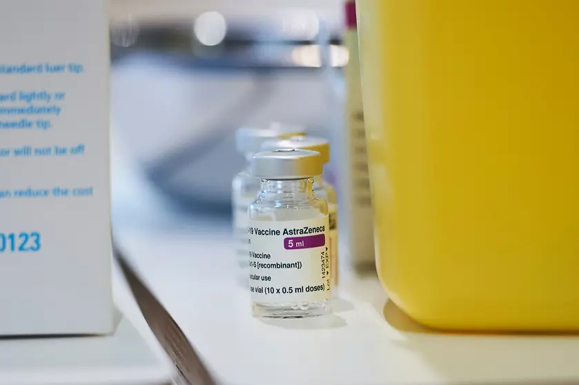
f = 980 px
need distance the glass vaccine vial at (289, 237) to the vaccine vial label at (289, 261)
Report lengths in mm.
6 mm
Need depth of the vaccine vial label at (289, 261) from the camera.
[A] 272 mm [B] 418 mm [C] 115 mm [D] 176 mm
A
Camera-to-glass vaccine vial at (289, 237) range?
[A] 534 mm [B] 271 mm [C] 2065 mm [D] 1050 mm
B
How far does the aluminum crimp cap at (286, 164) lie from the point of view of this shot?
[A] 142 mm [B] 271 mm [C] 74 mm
B
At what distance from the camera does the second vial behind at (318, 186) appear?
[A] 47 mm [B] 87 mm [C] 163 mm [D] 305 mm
D
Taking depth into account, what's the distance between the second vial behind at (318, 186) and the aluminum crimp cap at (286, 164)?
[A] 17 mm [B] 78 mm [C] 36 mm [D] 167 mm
C
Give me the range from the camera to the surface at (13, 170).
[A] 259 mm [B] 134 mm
A
